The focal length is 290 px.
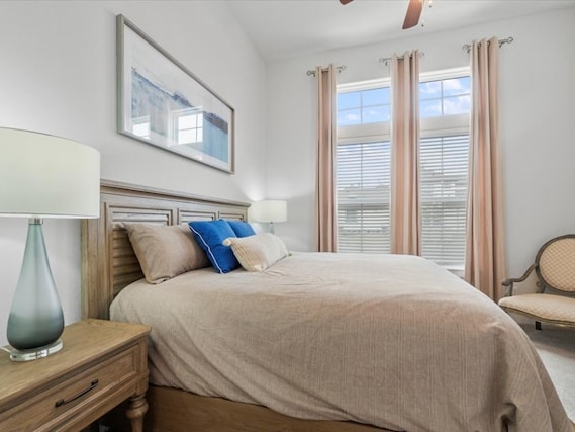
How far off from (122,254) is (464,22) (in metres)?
4.01

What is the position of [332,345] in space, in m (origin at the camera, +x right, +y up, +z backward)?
(0.17, -0.49, -1.11)

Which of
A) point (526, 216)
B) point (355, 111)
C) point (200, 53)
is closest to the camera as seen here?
point (200, 53)

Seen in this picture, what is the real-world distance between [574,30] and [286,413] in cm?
437

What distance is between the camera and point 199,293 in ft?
4.49

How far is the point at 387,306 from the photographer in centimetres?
114

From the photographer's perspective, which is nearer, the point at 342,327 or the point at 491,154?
the point at 342,327

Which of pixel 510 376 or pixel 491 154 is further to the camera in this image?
pixel 491 154

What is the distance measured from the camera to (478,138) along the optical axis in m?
3.15

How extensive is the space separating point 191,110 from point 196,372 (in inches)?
76.4

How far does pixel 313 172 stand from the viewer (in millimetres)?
3805

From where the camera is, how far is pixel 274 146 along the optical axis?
13.1 ft

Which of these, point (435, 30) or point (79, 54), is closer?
point (79, 54)

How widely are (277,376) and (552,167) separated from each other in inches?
140

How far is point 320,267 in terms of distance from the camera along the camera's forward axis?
2004 mm

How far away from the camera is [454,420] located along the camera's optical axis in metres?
0.97

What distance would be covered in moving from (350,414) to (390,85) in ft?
11.5

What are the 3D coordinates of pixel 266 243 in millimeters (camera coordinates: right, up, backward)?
(-154, -202, -2163)

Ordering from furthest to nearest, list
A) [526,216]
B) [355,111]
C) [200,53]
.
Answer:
[355,111], [526,216], [200,53]

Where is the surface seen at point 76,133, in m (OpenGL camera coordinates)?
(-1.08, 0.42, -1.51)

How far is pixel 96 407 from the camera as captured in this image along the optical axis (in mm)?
1032

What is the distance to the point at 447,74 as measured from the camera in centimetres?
339

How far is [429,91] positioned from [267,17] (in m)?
2.05
